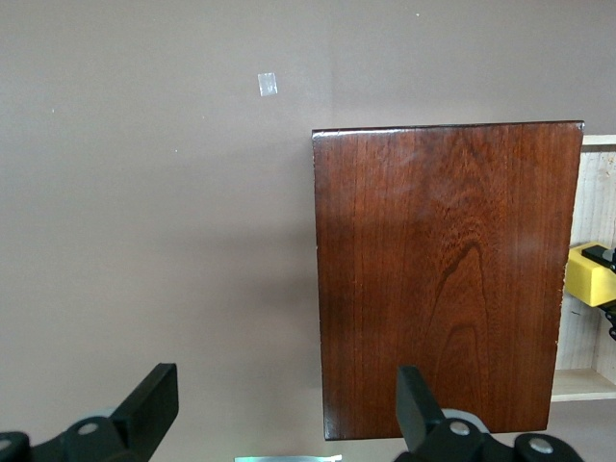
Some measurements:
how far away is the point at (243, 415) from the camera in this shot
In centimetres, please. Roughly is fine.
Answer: 66 centimetres
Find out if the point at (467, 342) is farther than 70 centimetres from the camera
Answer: no
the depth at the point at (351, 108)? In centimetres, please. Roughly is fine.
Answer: 55 centimetres
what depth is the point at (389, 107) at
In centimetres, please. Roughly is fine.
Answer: 55 centimetres
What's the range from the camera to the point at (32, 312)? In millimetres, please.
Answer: 617 millimetres
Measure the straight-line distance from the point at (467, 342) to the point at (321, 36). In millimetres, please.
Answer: 443 millimetres
